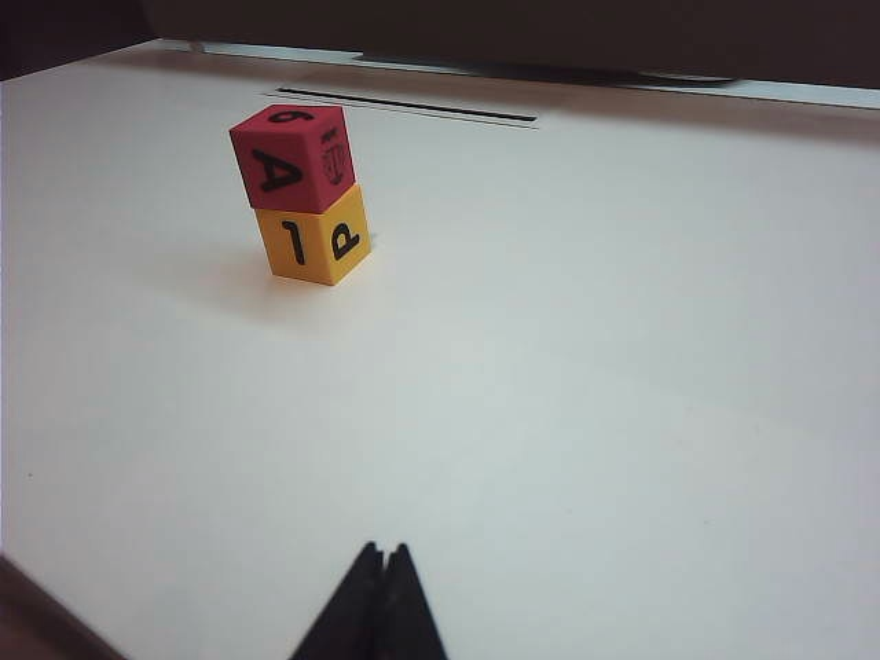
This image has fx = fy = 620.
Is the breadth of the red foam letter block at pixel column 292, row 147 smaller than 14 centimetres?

yep

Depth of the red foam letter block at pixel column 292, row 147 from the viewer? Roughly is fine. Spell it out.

thirty-six centimetres

